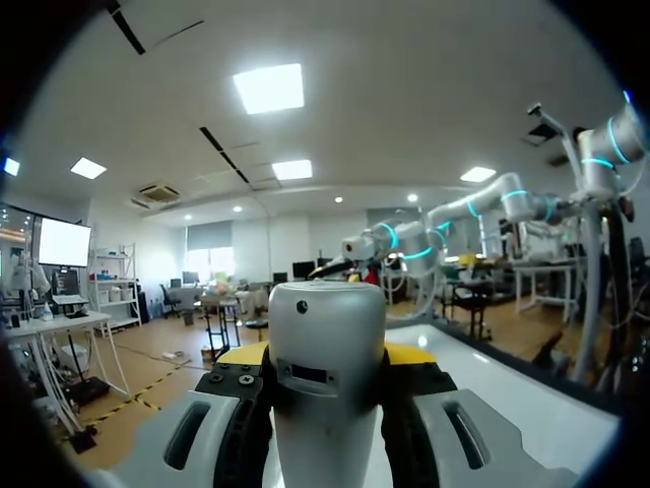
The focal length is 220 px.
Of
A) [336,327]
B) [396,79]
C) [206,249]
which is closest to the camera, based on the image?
[336,327]

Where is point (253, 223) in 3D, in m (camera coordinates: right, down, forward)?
(-1.940, -0.719, 5.173)

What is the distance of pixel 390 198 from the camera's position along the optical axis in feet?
16.101

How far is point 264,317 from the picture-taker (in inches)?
144.65

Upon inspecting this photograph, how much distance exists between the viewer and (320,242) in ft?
17.318

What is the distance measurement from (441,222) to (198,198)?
4517mm

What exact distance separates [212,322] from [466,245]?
5778 mm

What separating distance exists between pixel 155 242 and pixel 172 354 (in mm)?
3590

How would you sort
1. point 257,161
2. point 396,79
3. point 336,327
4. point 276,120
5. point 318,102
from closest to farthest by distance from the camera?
point 336,327, point 396,79, point 318,102, point 276,120, point 257,161

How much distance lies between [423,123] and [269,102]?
182.0cm

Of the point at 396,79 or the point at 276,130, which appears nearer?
the point at 396,79

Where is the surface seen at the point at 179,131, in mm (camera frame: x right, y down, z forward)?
(-1716, -1364, 1711)

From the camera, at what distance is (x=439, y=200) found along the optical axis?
506.2 centimetres

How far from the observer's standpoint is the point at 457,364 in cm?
39.7

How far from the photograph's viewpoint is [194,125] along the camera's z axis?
1.720m

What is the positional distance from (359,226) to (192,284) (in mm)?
4642

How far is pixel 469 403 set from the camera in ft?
0.149

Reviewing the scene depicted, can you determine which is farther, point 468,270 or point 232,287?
point 468,270

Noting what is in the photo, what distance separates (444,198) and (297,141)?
4.158 metres

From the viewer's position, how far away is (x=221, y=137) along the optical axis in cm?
210.8

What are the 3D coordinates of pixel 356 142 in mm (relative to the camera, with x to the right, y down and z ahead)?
(366, -1488, 2666)

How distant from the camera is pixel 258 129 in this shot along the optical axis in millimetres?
2126

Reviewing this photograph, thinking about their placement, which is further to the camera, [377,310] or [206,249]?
[206,249]
